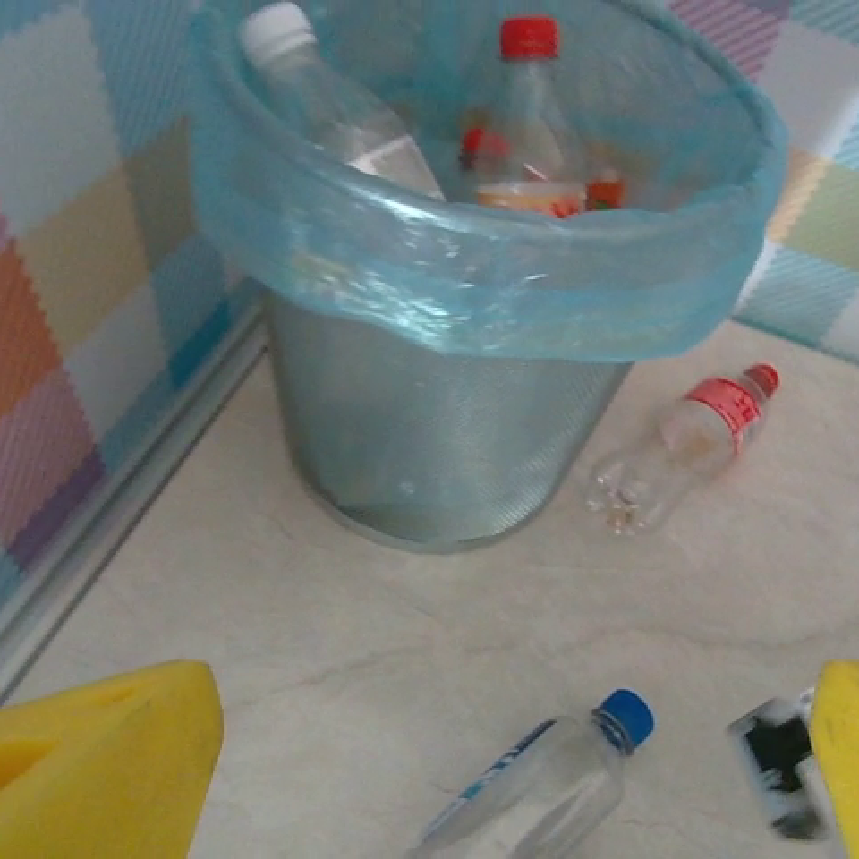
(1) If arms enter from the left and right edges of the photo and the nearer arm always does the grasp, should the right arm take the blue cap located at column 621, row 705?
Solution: Yes.
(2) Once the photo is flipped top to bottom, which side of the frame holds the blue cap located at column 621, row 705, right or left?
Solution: Right.
